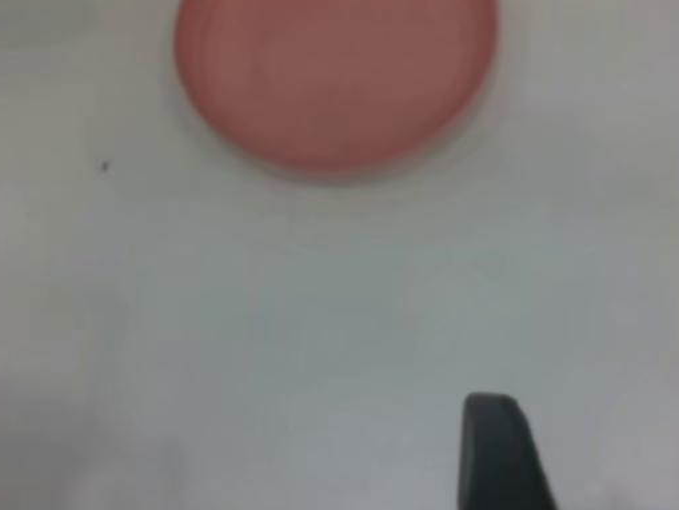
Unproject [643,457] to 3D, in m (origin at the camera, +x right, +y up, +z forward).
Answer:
(0.155, -0.103, 0.422)

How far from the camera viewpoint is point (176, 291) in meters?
0.482

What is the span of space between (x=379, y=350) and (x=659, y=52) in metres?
0.249

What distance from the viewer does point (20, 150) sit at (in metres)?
0.527

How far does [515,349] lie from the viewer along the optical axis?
1.469 ft

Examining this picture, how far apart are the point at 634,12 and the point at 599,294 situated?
185 millimetres

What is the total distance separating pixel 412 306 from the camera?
18.20 inches

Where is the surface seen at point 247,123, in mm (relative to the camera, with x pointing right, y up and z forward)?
(-58, 83, 508)

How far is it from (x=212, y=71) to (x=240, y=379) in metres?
0.202

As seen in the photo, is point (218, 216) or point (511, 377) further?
point (218, 216)

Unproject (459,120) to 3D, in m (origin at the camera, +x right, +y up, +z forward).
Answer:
(0.073, 0.082, 0.498)

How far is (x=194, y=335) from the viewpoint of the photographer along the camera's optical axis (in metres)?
0.471

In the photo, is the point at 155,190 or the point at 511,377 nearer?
the point at 511,377

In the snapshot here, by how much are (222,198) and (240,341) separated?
9.2 cm

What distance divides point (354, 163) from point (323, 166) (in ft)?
0.062

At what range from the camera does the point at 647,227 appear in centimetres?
46.3

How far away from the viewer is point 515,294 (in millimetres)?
458

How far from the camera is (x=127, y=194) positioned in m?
0.508

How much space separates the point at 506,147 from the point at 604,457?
0.184 meters

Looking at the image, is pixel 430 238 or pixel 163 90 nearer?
pixel 430 238

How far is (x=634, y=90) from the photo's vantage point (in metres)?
0.492
